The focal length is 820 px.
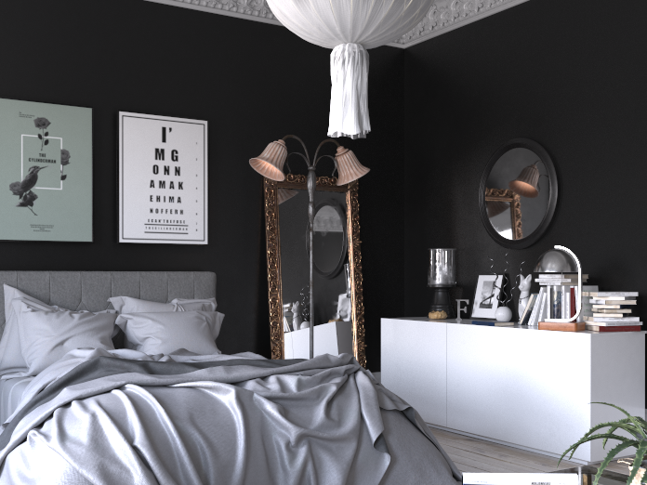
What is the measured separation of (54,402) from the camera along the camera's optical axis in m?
4.20

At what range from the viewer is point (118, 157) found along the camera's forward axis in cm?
669

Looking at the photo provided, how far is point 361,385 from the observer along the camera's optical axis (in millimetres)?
4686

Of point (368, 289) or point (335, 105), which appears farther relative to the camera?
point (368, 289)

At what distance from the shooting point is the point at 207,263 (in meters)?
7.10

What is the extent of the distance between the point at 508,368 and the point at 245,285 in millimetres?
2486

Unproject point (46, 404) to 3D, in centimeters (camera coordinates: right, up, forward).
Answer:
(-142, -83, 424)

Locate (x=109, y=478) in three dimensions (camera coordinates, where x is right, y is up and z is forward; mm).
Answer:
(-964, -1066, 3706)

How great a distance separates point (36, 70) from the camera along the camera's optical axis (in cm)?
645

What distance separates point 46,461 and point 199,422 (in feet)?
2.41

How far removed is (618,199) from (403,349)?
2.21 m

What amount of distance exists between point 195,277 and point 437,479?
307 cm

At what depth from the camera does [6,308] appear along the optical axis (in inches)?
238

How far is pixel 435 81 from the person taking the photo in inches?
308

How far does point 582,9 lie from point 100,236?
4.14 metres

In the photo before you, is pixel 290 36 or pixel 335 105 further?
pixel 290 36

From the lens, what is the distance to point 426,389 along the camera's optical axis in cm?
677

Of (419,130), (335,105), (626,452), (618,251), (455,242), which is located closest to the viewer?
(335,105)

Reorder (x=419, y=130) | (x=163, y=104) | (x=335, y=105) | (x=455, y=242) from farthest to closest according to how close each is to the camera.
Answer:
(x=419, y=130)
(x=455, y=242)
(x=163, y=104)
(x=335, y=105)

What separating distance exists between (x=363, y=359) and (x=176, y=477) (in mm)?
3953

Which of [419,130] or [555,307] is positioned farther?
[419,130]

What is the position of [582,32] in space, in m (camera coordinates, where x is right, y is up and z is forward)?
(1.98, 1.60, 6.29)

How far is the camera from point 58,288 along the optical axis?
6.29 meters
